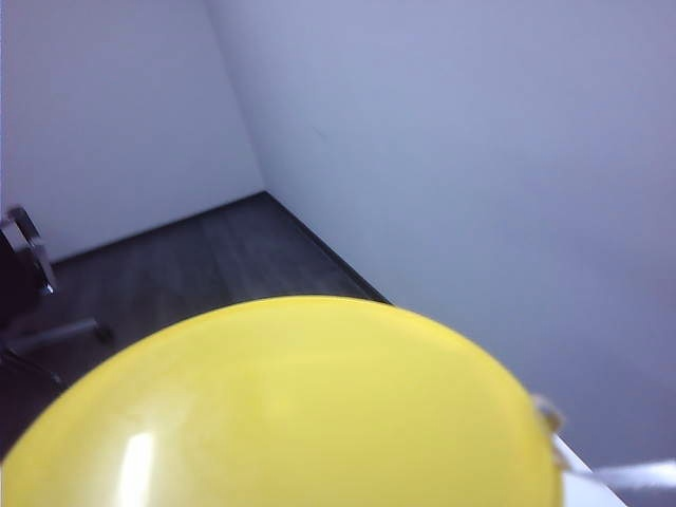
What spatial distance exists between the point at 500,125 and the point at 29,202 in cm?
297.8

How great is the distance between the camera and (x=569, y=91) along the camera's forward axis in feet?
2.083

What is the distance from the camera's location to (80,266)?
135.88 inches

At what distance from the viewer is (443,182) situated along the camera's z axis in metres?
1.040

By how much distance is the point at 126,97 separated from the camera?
109.19 inches

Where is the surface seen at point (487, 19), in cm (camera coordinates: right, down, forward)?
(21.4, -34.7, 72.0)

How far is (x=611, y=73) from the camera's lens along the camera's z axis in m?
0.568

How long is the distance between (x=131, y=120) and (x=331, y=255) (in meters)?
1.489

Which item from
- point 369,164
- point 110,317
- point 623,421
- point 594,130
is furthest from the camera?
point 110,317

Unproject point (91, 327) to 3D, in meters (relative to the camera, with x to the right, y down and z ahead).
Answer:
(-1.316, 0.396, 2.516)

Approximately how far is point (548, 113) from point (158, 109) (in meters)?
2.673

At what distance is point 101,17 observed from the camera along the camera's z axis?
2.541 meters

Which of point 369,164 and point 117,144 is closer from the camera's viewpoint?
point 369,164

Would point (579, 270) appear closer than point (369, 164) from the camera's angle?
Yes

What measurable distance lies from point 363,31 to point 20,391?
216.6 centimetres

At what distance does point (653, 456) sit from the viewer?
0.756 meters

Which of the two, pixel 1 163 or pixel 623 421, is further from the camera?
pixel 1 163

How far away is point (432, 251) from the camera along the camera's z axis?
4.042ft

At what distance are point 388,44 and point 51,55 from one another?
2312 millimetres

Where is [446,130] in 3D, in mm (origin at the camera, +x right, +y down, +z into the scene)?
(201, -239, 946)

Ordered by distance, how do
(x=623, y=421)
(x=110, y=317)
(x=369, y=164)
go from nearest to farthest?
(x=623, y=421) → (x=369, y=164) → (x=110, y=317)

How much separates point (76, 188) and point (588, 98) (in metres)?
3.028

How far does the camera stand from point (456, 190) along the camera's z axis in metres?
0.998
